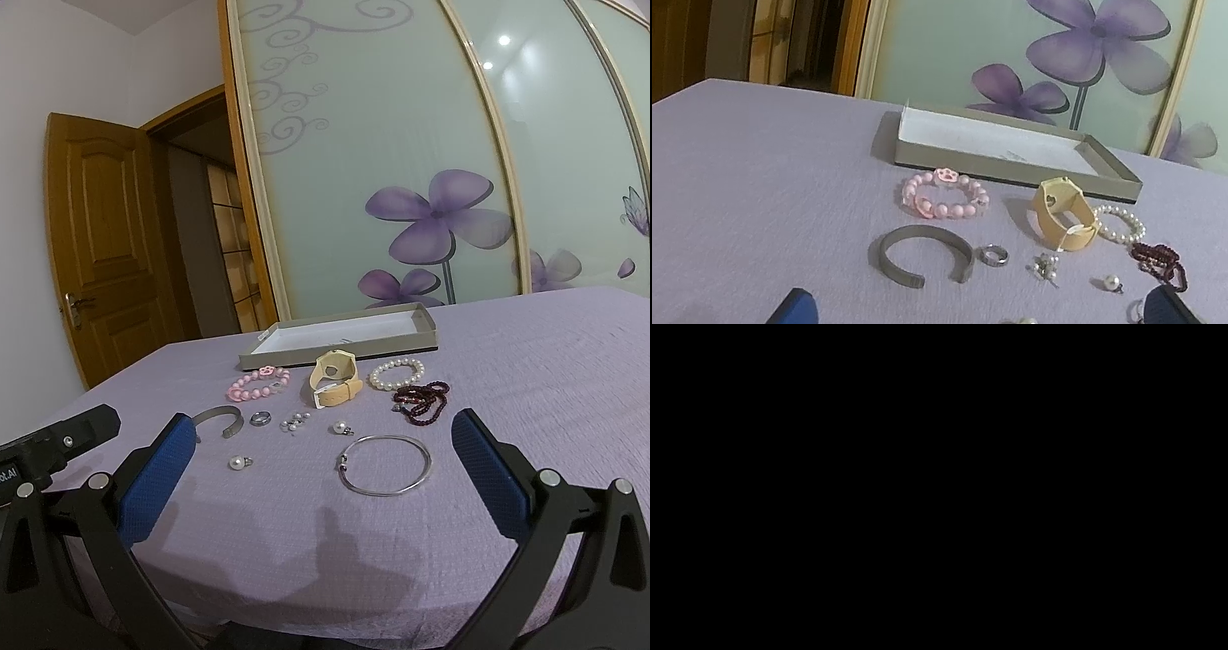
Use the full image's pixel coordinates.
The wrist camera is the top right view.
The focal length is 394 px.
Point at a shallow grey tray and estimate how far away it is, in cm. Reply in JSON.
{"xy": [919, 151], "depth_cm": 39.7}
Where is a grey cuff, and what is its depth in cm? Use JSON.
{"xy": [919, 255], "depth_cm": 27.4}
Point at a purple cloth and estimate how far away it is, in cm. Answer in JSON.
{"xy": [696, 213], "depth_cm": 24.0}
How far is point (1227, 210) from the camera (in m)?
0.55
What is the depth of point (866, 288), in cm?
23.0
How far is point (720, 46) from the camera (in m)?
1.82
